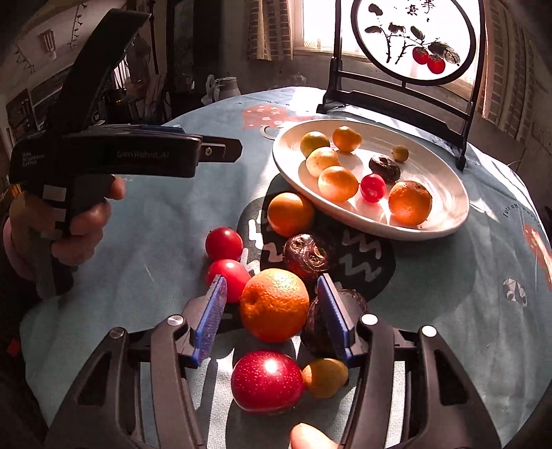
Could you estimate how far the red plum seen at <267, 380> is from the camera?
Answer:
0.078 meters
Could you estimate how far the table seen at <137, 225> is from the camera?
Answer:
0.198 meters
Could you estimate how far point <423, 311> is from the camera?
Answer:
0.125 meters
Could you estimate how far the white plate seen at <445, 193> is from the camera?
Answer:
0.211 meters
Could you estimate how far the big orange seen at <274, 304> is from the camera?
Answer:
0.105 meters
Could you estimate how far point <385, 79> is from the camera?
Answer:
0.757 meters
